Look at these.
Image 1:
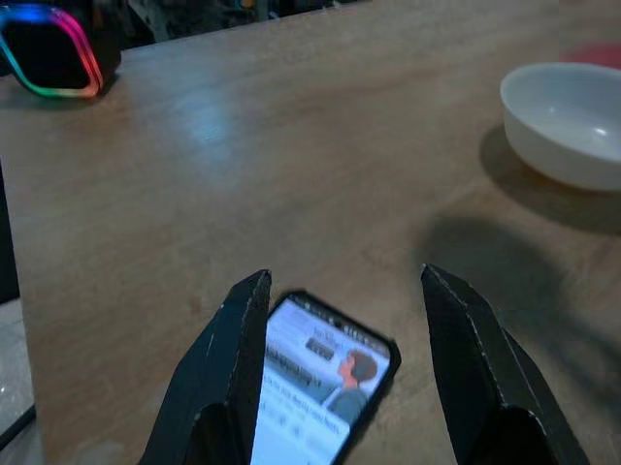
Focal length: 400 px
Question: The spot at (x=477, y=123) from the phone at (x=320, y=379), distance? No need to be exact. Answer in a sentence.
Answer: I'd say 28 cm.

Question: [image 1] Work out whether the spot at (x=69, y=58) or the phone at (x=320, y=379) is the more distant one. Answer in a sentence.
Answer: My answer is the spot at (x=69, y=58).

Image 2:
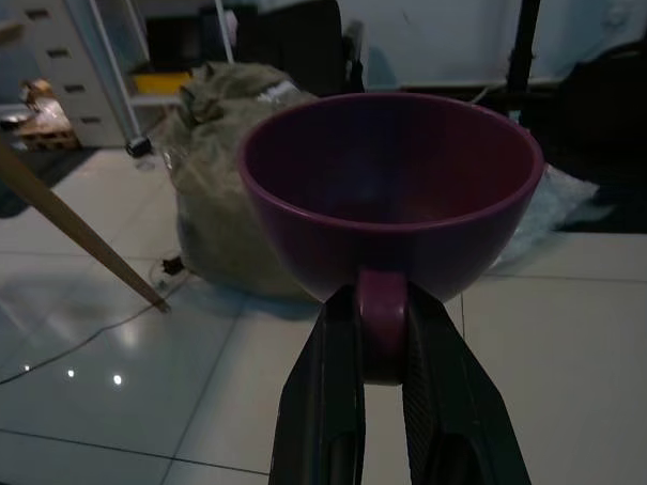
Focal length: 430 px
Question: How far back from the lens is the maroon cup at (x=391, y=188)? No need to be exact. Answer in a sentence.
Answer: That's 18 cm.

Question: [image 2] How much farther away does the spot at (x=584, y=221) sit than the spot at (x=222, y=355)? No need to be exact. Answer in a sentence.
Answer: Depth difference is 20 cm.

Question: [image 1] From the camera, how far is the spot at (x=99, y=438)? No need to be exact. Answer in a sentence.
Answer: It's about 19 cm away.

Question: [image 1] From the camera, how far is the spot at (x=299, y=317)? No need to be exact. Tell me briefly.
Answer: About 22 cm from the camera.

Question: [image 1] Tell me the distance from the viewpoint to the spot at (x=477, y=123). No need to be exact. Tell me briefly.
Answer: Looks like 37 cm.

